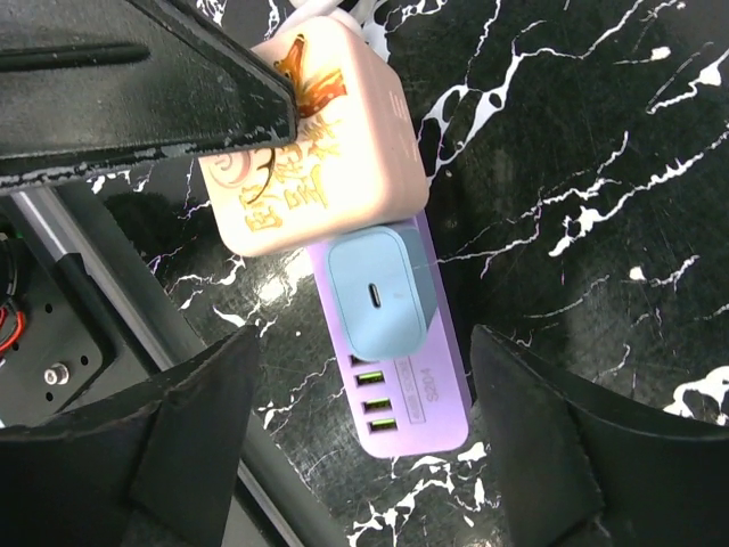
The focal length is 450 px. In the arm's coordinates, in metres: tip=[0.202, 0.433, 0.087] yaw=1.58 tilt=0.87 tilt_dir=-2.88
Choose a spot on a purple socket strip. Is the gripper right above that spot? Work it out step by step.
Purple socket strip: pixel (411, 413)
Spot straight below the gripper: (369, 333)
Gap right in the image ≈ 0.007 m
Gap up in the image ≈ -0.040 m
Image right, in the arm's axes = (cos(yaw), sin(yaw)) = (cos(1.58), sin(1.58)) = (-0.009, 1.000)
Image up, in the arm's axes = (-sin(yaw), cos(yaw)) = (-1.000, -0.009)
Move = gap right × image right + gap up × image up = 0.007 × (-0.009, 1.000) + (-0.040) × (-1.000, -0.009) = (0.040, 0.007) m
Goal = tip + move = (0.202, 0.433) + (0.040, 0.007) = (0.242, 0.440) m
Length of the move = √(0.040² + 0.007²) = 0.041 m
Lined up (within 0.02 m)? 0.041 ≥ 0.02, so no
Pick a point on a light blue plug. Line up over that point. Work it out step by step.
Light blue plug: pixel (378, 268)
Spot straight below the gripper: (369, 333)
Gap right in the image ≈ 0.004 m
Gap up in the image ≈ 0.023 m
Image right, in the arm's axes = (cos(yaw), sin(yaw)) = (cos(1.58), sin(1.58)) = (-0.009, 1.000)
Image up, in the arm's axes = (-sin(yaw), cos(yaw)) = (-1.000, -0.009)
Move = gap right × image right + gap up × image up = 0.004 × (-0.009, 1.000) + 0.023 × (-1.000, -0.009) = (-0.023, 0.004) m
Goal = tip + move = (0.202, 0.433) + (-0.023, 0.004) = (0.179, 0.437) m
Length of the move = √((-0.023)² + 0.004²) = 0.023 m
Lined up already (within 0.02 m)? 0.023 ≥ 0.02, so no
